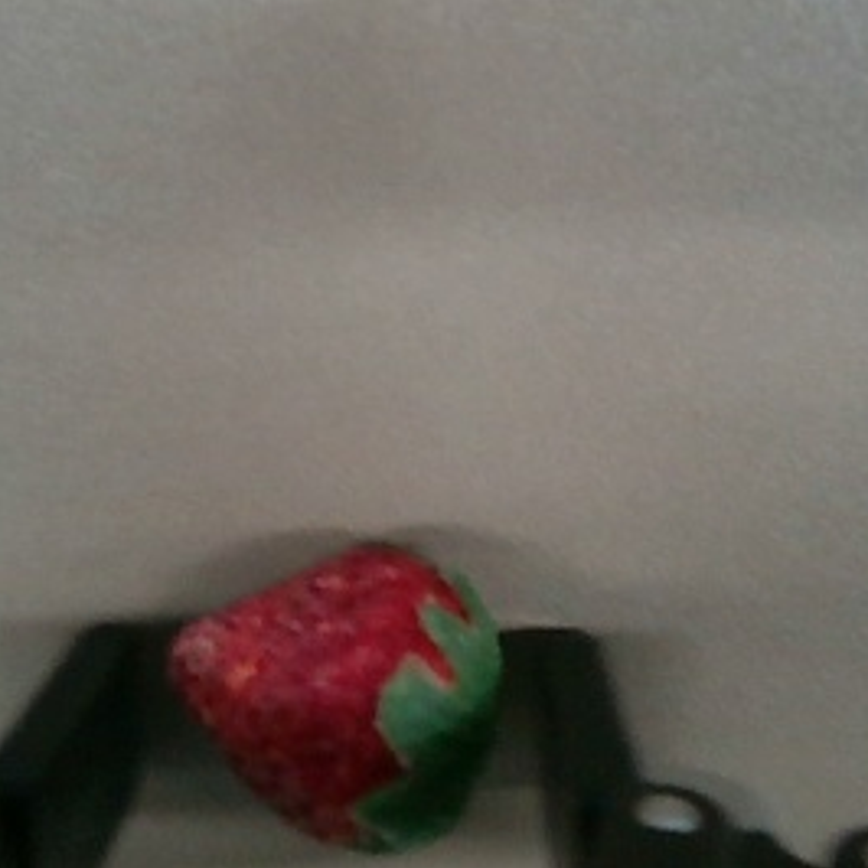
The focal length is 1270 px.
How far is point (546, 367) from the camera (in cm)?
14.1
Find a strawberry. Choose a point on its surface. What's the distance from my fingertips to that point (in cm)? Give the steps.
Where the fingertips would meet: pixel (338, 746), depth ≈ 16.4 cm
Strawberry: pixel (337, 693), depth ≈ 13.0 cm
Ahead = object depth − fingertip depth = 13.0 − 16.4 = -3.4 cm
Right of the fingertips ≈ 0.2 cm
Down from the fingertips ≈ -1.8 cm
Total distance = √(ahead² + right² + down²) = √((-3.4)² + 0.2² + (-1.8)²) = 3.9 cm
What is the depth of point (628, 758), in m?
0.13
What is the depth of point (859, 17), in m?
0.13
